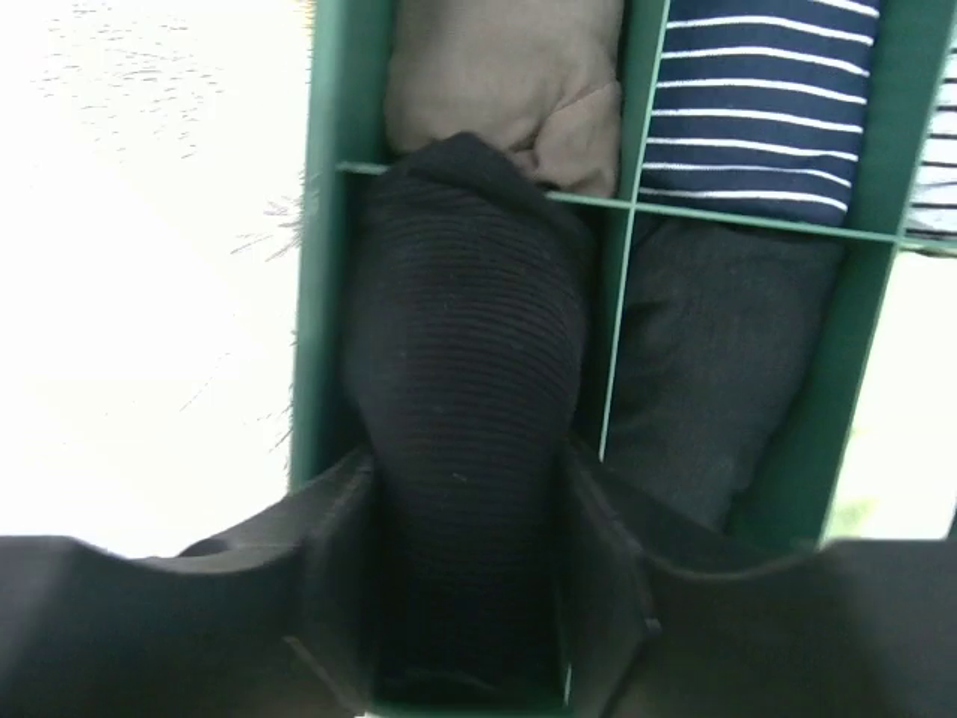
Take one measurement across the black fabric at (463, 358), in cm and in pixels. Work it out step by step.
True size ~ 11.0 cm
Edge pixels: (437, 676), (482, 142)
Apparent size = sqrt((482 - 437)**2 + (676 - 142)**2) = 536 px
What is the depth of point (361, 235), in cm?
11.4
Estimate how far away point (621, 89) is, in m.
0.129
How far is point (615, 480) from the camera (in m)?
0.106
